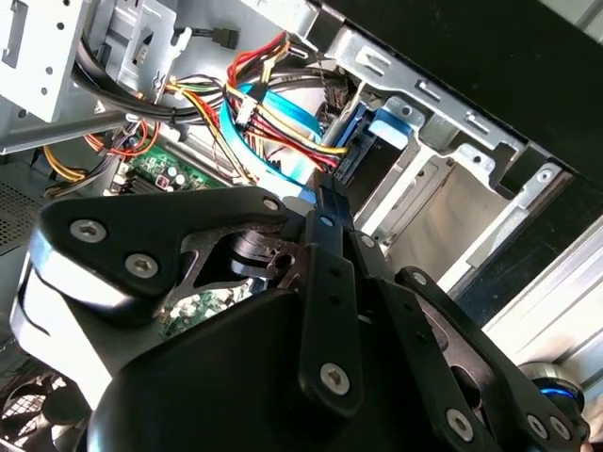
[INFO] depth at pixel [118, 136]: 31 cm
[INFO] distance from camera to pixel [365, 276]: 11 cm
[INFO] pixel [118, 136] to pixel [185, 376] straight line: 30 cm
